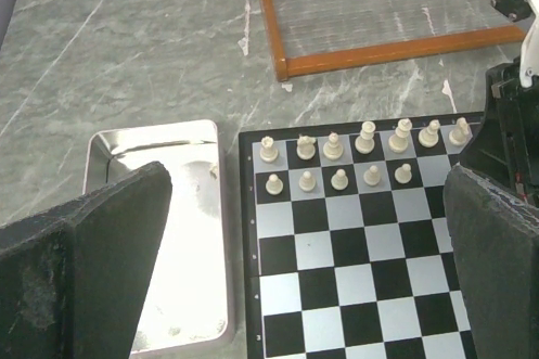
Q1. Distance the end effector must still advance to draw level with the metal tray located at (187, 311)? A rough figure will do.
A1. 4 cm.

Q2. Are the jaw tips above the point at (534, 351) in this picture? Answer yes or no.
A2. Yes.

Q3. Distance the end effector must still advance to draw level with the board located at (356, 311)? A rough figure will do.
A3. 4 cm.

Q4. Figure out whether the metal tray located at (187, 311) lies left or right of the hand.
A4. Left.

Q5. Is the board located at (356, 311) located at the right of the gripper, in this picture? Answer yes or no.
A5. Yes.

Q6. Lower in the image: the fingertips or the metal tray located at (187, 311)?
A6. The metal tray located at (187, 311).

